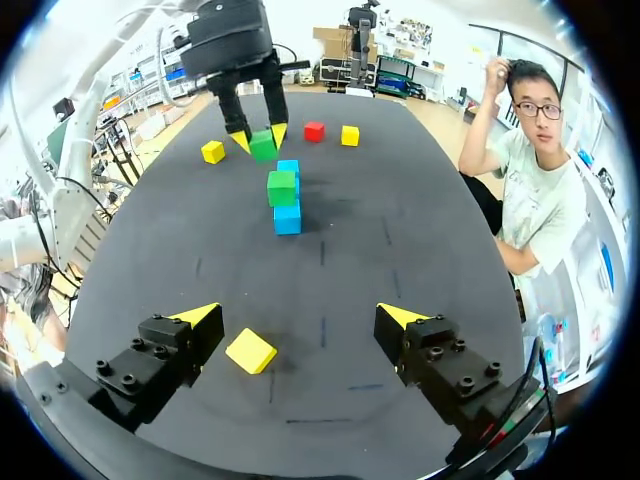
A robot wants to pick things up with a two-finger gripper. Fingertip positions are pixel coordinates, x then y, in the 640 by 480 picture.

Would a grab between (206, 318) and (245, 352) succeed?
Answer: No

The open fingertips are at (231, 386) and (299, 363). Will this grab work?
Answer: No

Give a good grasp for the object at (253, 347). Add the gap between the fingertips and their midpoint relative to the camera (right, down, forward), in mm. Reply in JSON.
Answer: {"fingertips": [[234, 335], [278, 370]], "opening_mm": 53, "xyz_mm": [-46, 109, 165]}

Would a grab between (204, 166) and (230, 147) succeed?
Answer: Yes

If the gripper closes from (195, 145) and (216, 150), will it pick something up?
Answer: No

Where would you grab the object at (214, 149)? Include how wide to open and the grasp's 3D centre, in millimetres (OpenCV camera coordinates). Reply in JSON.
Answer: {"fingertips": [[202, 164], [227, 147]], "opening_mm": 62, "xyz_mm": [-170, -144, 351]}

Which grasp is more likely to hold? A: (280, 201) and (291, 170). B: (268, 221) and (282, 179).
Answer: B

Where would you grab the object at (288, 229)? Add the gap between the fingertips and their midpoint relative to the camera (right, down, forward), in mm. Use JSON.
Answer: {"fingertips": [[255, 193], [315, 190]], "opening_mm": 74, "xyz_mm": [-26, -50, 255]}

